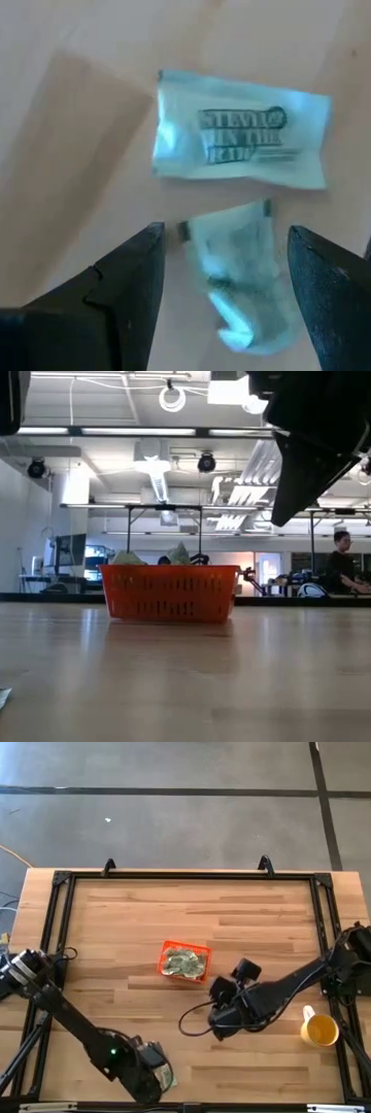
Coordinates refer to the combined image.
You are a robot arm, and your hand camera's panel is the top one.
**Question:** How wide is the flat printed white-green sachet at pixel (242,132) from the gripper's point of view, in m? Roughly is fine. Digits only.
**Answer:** 0.03

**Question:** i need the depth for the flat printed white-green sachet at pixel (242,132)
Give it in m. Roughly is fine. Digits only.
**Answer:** 0.11

